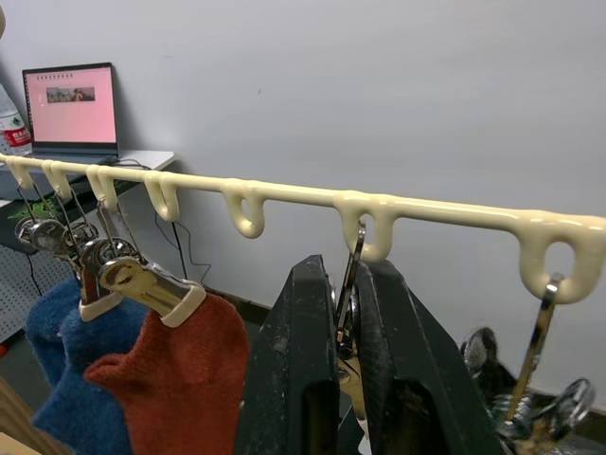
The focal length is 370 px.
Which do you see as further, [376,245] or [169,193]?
[169,193]

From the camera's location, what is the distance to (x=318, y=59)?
26.23 inches

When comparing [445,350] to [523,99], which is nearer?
[445,350]

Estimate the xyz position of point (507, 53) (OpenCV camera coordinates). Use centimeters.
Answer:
(29.2, -24.4, 52.9)

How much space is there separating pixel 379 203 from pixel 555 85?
0.577 m

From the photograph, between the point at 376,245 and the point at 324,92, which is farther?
the point at 324,92

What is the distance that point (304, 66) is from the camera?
2.251 feet

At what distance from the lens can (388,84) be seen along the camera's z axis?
24.83 inches

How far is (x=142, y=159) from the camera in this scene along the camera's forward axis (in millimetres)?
929

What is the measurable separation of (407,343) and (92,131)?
3.612ft

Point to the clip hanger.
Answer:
[283,194]

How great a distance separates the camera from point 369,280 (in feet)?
0.270

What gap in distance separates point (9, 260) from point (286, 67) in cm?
110.3

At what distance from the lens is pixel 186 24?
2.486 feet

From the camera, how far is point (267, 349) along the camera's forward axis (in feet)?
0.222

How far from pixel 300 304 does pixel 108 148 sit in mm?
1044

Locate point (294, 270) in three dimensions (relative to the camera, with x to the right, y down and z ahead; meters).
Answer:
(-0.002, 0.011, 0.088)

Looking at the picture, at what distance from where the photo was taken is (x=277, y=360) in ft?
0.213
